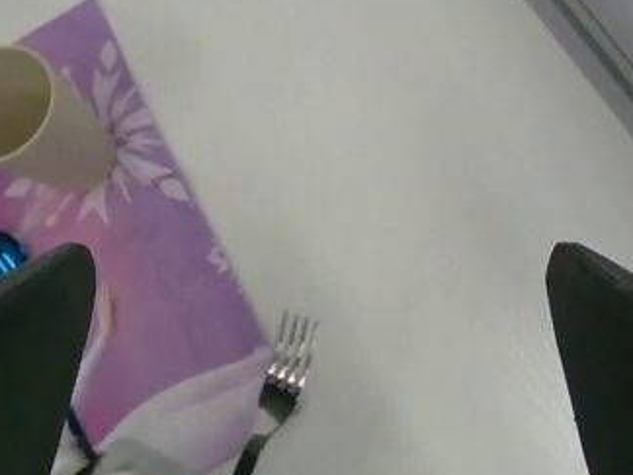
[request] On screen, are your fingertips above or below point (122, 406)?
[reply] above
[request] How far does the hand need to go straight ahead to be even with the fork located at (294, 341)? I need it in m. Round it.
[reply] roughly 0.17 meters
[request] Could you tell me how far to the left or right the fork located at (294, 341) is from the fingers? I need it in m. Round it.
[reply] left by 0.03 meters
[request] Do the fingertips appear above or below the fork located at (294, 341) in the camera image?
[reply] above
